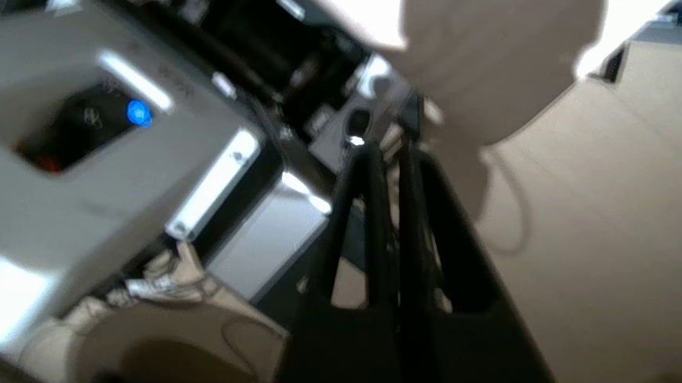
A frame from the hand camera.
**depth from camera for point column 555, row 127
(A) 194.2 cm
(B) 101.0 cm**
B

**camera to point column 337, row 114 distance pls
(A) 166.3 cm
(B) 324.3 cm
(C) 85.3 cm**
C

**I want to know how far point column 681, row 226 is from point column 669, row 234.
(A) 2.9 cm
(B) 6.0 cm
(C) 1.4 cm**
A

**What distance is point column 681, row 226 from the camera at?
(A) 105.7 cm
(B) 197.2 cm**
A

